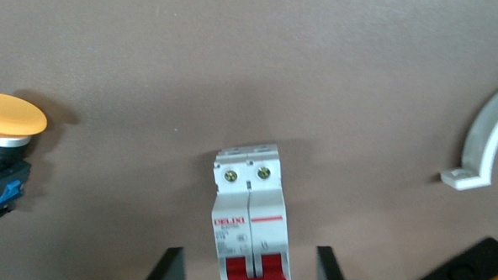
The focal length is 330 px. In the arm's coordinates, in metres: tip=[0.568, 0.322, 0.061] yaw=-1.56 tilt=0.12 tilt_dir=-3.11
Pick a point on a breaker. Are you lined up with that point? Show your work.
Breaker: pixel (249, 219)
Spot straight below the gripper: (249, 260)
Error right in the picture ≈ 0.000 m
Error up in the picture ≈ 0.024 m
Picture right, in the arm's axes = (cos(yaw), sin(yaw)) = (cos(-1.56), sin(-1.56)) = (0.011, -1.000)
Picture up, in the arm's axes = (-sin(yaw), cos(yaw)) = (1.000, 0.011)
Move = error right × picture right + error up × picture up = 0.000 × (0.011, -1.000) + 0.024 × (1.000, 0.011) = (0.024, 0.000) m
New position = tip + move = (0.568, 0.322) + (0.024, 0.000) = (0.592, 0.322) m
Distance to move = √(0.024² + 0.000²) = 0.024 m
Lined up (within 0.02 m)? 0.024 ≥ 0.02, so no
